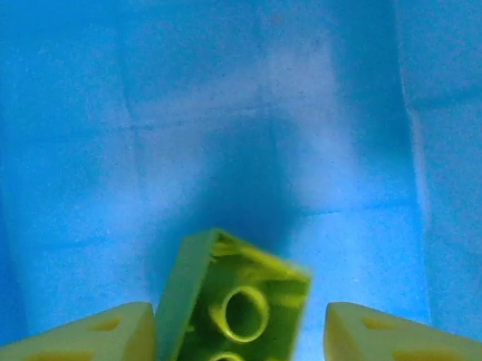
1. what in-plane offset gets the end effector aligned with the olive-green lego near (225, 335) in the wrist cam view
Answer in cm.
0.3 centimetres to the left, 0.9 centimetres down
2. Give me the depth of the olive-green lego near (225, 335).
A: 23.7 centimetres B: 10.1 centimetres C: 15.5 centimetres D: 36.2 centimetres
B
